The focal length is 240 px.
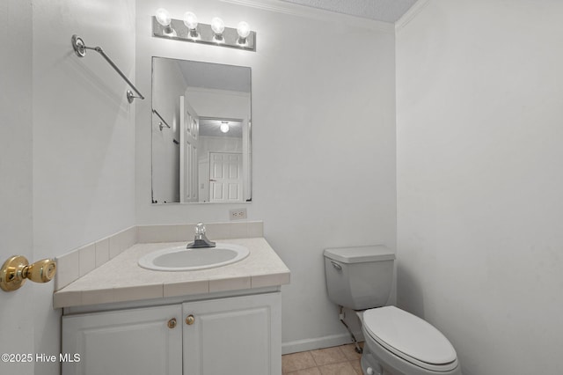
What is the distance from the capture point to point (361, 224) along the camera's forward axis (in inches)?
70.8

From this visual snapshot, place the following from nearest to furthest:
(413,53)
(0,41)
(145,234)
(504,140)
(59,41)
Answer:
1. (0,41)
2. (59,41)
3. (504,140)
4. (145,234)
5. (413,53)

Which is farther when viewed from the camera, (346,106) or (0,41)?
(346,106)

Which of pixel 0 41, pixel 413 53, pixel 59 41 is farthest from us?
pixel 413 53

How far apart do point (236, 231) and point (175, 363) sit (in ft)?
2.58

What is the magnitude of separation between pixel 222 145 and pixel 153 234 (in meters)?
0.70

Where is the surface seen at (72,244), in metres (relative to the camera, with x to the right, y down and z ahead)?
(-0.77, 0.21, 0.88)

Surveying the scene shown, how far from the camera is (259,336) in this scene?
95cm

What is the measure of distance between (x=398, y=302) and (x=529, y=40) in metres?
1.75

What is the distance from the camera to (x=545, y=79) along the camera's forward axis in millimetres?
991

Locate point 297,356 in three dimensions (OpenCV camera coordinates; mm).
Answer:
(110, 1143, 1604)

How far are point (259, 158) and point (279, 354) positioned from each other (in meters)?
1.10

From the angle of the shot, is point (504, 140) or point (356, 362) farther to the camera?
point (356, 362)

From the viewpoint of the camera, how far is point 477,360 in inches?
49.4

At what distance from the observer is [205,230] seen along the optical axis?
1453 mm

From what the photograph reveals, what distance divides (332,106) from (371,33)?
67 cm

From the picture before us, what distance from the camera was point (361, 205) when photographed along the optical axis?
5.92 feet

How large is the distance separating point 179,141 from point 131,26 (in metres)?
0.70

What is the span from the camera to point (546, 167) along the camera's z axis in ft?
3.24

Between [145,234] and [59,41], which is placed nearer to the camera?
[59,41]

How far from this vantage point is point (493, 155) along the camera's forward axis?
46.9 inches

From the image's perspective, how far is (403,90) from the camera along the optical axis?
181 centimetres

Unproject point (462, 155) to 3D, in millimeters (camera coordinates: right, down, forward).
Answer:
(1026, -182, 1350)
